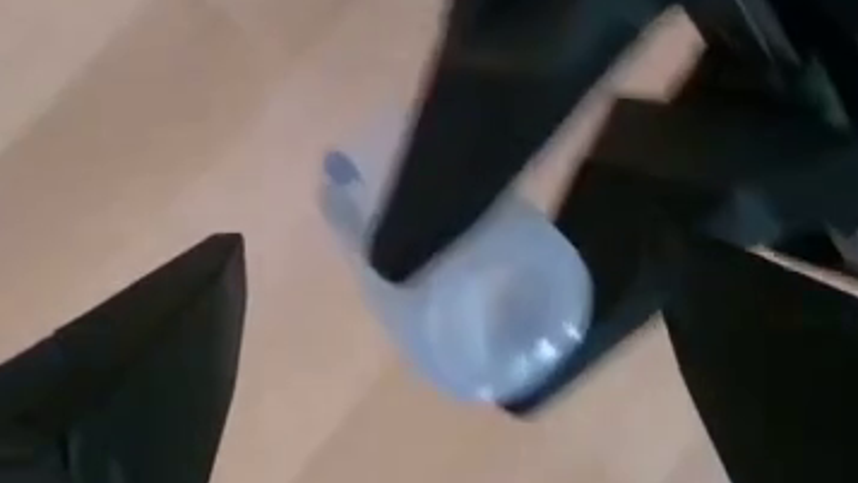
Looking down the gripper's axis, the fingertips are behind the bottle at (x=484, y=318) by 0.8cm.
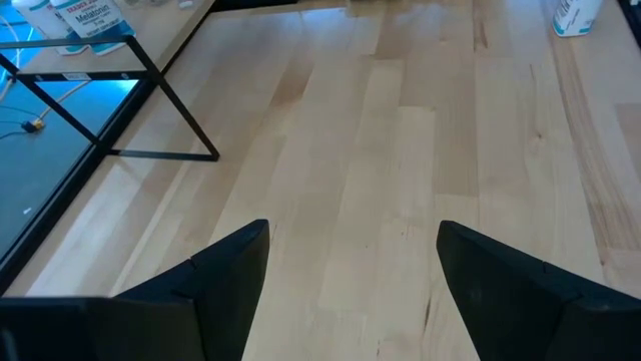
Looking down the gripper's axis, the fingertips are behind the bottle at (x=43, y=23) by 28.8cm.
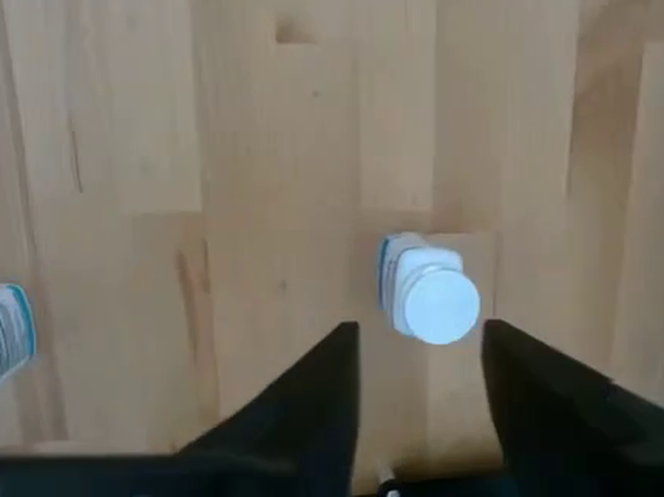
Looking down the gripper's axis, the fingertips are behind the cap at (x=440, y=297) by 12.9cm.
